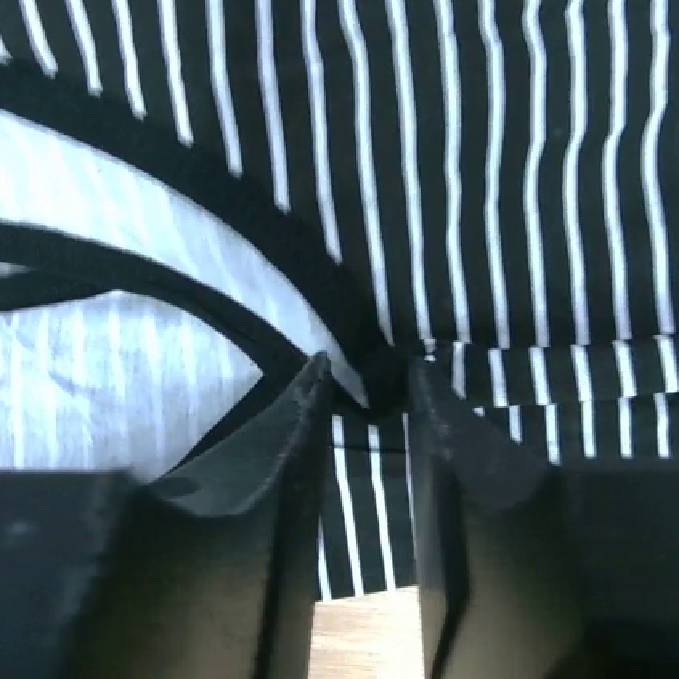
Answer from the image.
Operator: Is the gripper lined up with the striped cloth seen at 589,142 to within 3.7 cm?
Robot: No.
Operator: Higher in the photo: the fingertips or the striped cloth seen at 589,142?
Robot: The striped cloth seen at 589,142.
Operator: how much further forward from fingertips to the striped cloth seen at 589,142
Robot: Roughly 3.9 cm.
